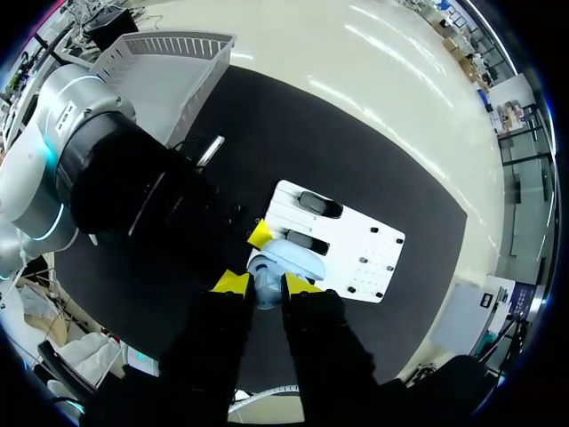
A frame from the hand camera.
Input: Of the spot at pixel (237, 101) and the spot at pixel (276, 254), which has the smaller depth?
Output: The spot at pixel (276, 254)
Input: How far is the spot at pixel (417, 213) from me, looking through this camera?
Output: About 34.8 cm
Input: Camera distance of the spot at pixel (250, 363)?
Output: About 28.9 cm
Input: Is the gap between the camera and the spot at pixel (397, 178) smaller than 80 cm? Yes or no?
Output: Yes
Input: need distance the spot at pixel (276, 254) to the spot at pixel (250, 363)
Output: About 34.4 cm
Input: how far away is the spot at pixel (134, 287) from the camera in this shot
Output: About 25.7 cm
Input: depth from camera for the spot at pixel (206, 126)
Output: About 28.7 cm
